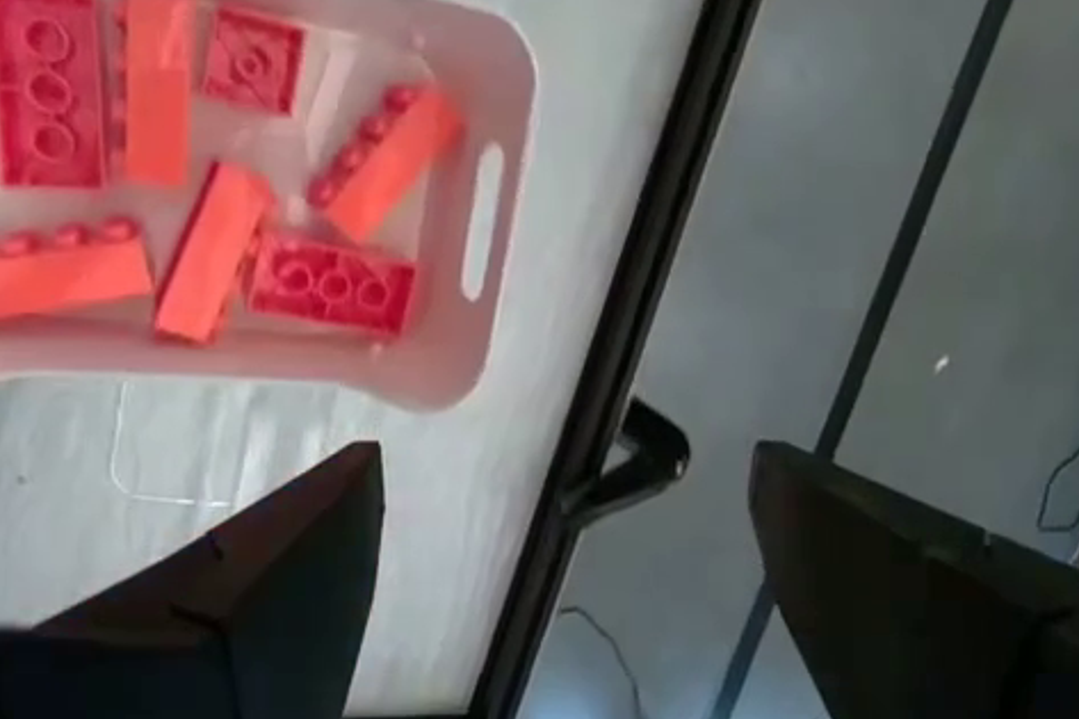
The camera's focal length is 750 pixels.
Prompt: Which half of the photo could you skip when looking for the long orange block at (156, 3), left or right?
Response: right

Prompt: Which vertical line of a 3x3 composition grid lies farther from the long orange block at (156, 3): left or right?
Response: right

